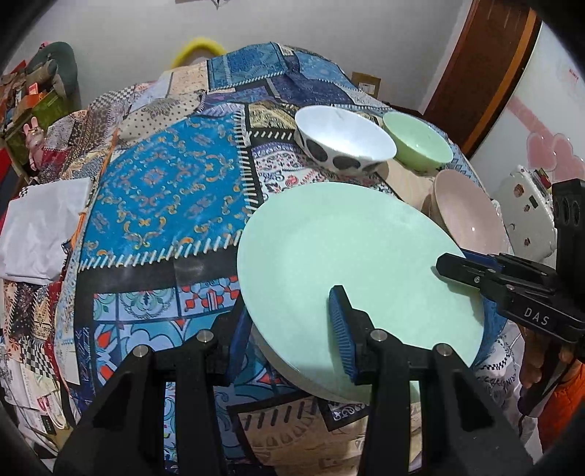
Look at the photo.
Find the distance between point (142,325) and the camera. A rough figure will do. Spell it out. six inches
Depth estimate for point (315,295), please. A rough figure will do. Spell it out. five inches
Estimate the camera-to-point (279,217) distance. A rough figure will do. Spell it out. six inches
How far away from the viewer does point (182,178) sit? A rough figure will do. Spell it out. ten inches
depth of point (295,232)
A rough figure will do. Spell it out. six inches
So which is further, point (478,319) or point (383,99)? point (383,99)
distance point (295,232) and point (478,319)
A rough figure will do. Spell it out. six inches
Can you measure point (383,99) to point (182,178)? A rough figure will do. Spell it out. eighty-four inches
